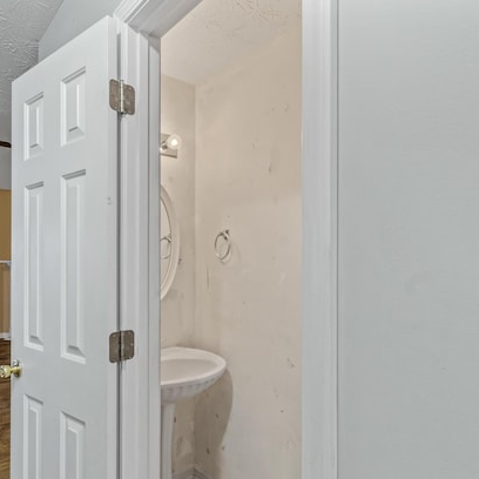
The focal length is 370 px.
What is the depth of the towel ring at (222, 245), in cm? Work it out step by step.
Edges: (222, 230), (222, 261)
True size: about 18.5 cm
Size in pixels = 261 - 230 = 31 px
Depth = focal length * true size / size in pixels = 370 * 18.5 / 31 = 220.8 cm
